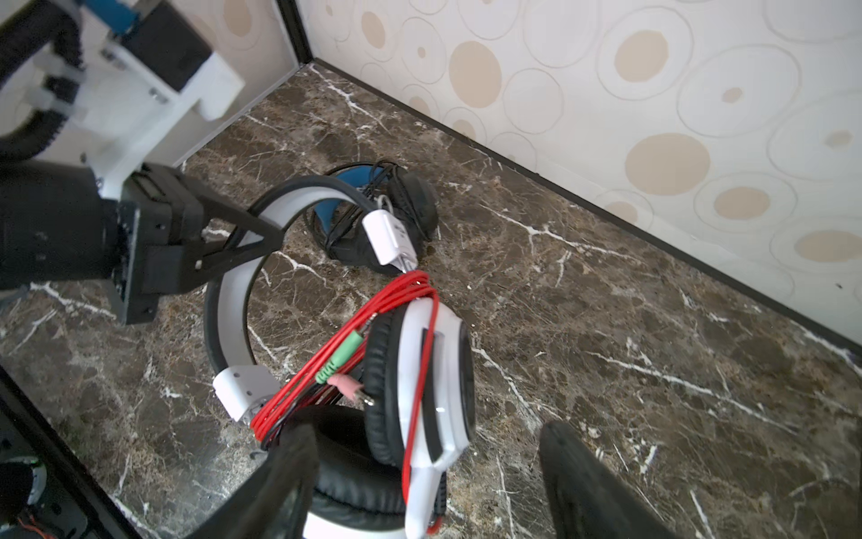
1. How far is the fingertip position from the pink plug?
95 millimeters
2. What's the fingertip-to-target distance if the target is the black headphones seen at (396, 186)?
383 millimeters
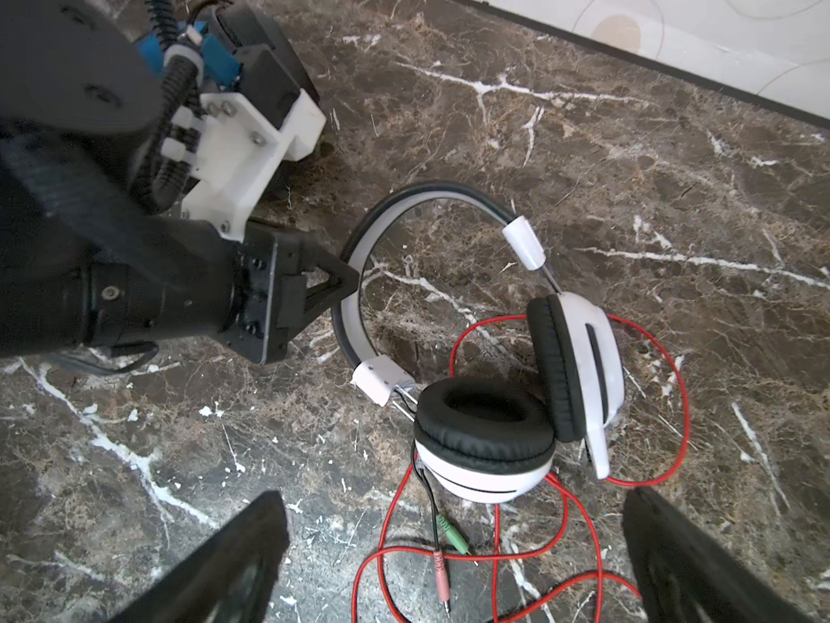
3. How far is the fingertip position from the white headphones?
106 millimeters
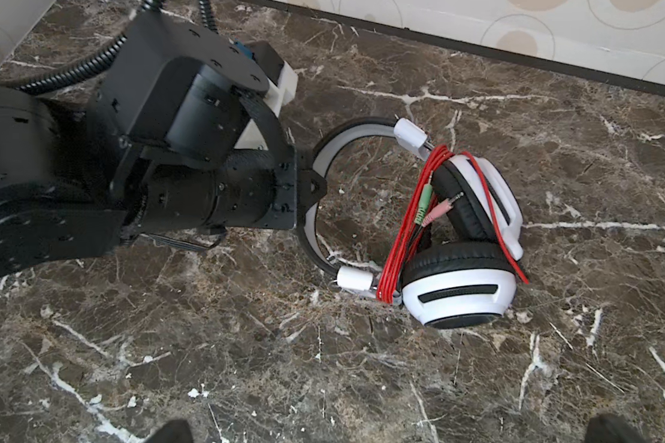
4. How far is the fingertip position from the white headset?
220 millimeters
